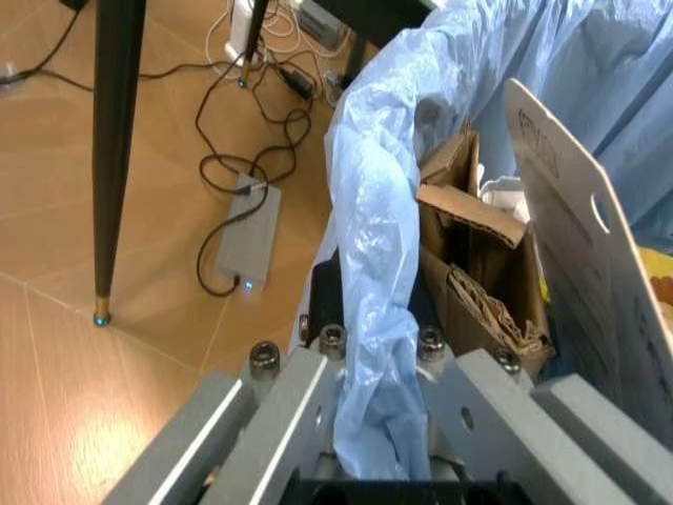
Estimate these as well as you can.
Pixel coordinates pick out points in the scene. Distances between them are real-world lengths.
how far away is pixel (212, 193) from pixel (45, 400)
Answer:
52.5 centimeters
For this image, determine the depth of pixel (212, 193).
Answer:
99.7 centimeters
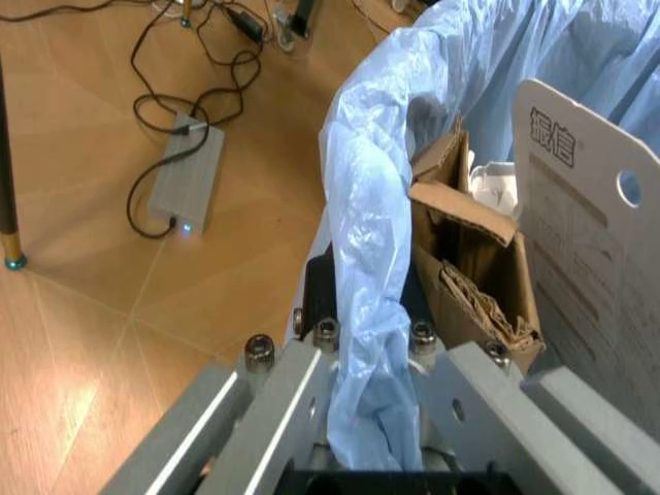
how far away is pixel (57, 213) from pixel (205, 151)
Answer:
35.6 centimeters
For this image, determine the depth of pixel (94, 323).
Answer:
70.1 centimeters
